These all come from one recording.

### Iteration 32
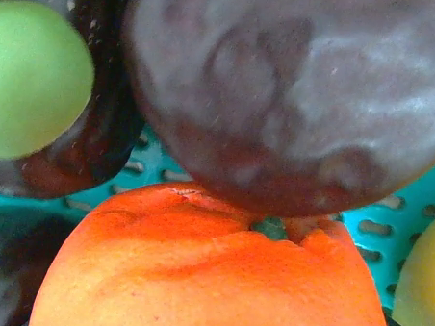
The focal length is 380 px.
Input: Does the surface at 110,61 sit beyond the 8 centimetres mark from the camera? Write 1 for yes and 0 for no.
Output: 0
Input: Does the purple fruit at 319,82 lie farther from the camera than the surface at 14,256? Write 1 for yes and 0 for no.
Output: 0

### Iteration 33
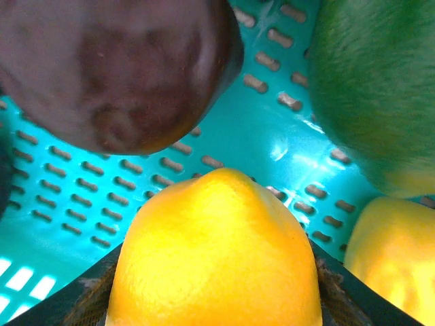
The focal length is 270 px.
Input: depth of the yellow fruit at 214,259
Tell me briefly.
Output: About 6.2 centimetres from the camera.
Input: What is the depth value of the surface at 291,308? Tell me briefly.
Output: Around 6.3 centimetres.

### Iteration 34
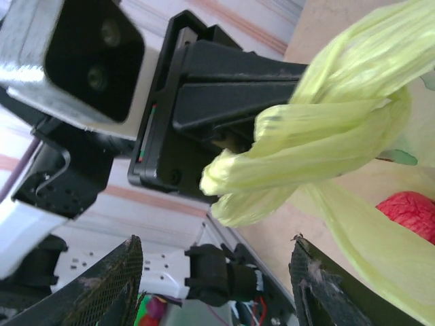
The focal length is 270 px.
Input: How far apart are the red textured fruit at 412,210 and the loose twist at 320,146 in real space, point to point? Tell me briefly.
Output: Around 25.2 centimetres, point to point.
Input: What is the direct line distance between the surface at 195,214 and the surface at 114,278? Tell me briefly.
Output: approx 72.7 centimetres
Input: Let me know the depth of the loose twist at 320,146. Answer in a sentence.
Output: I'd say 7.9 centimetres.
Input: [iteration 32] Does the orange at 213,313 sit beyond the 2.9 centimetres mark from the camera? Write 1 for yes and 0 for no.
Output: 1
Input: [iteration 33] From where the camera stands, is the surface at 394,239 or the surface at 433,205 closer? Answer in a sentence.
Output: The surface at 394,239 is nearer the lens.
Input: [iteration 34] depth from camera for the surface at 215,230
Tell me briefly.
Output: Looks like 71.9 centimetres.
